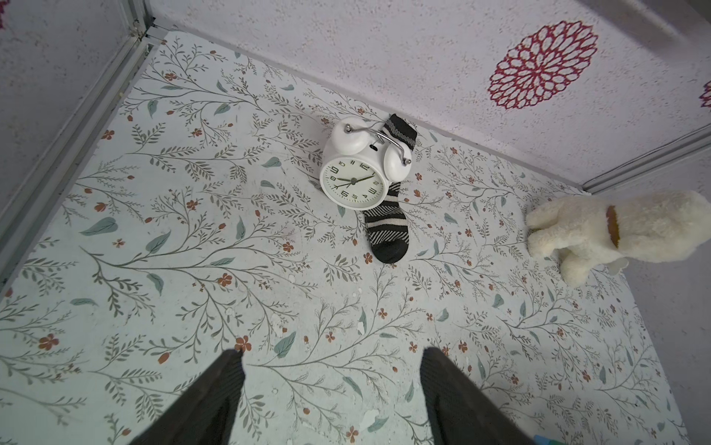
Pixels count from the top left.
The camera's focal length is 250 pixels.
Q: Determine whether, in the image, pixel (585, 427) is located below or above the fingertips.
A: In the image, pixel (585, 427) is below the fingertips.
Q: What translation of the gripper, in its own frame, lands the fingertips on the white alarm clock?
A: Move the gripper 3.6 centimeters right, 0.8 centimeters up and 25.4 centimeters forward.
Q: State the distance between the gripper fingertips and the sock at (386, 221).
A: 33.4 centimeters away.
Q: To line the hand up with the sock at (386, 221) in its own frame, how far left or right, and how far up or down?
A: To center the sock at (386, 221) on the tool axis, the gripper moves 8.0 centimeters right and 10.0 centimeters down.
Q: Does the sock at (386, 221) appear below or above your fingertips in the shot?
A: The sock at (386, 221) appears above the fingertips in the shot.
